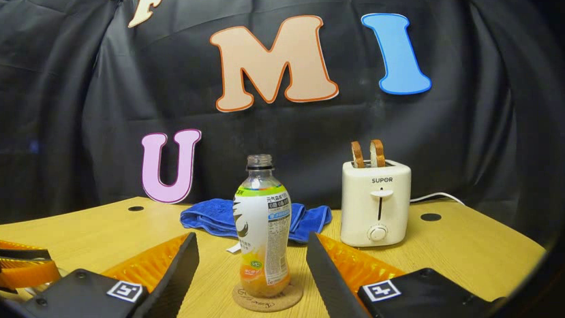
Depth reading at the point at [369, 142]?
Approximately 54.5cm.
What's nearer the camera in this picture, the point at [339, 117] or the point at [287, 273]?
Closer: the point at [287, 273]
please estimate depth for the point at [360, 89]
52.8cm, roughly.
